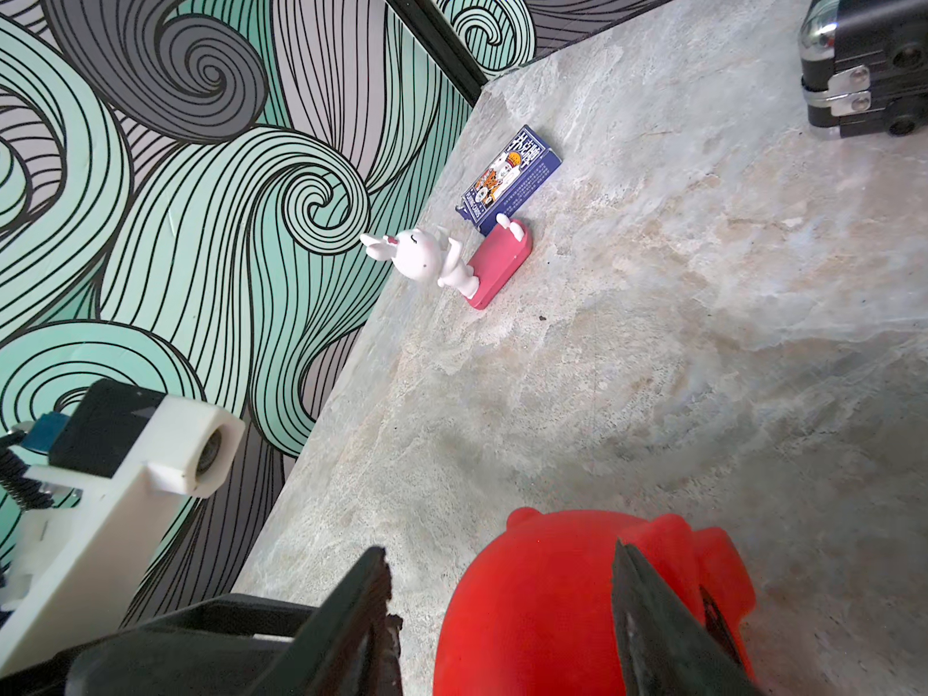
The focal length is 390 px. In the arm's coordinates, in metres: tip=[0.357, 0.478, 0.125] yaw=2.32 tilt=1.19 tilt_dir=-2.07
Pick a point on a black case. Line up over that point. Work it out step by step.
Black case: pixel (903, 64)
Spot straight below the gripper: (657, 598)
Offset right in the picture ~ 0.151 m
Offset up in the picture ~ 0.159 m
Picture right, in the arm's axes = (cos(yaw), sin(yaw)) = (cos(2.32), sin(2.32)) = (-0.681, 0.732)
Picture up, in the arm's axes = (-sin(yaw), cos(yaw)) = (-0.732, -0.681)
Move = offset right * picture right + offset up * picture up = 0.151 * (-0.681, 0.732) + 0.159 * (-0.732, -0.681) = (-0.219, 0.002) m
Target = tip + move = (0.357, 0.478) + (-0.219, 0.002) = (0.138, 0.480) m
Distance to move = sqrt((-0.219)**2 + 0.002**2) = 0.219 m
Lined up already (within 0.02 m)? 0.219 >= 0.02, so no
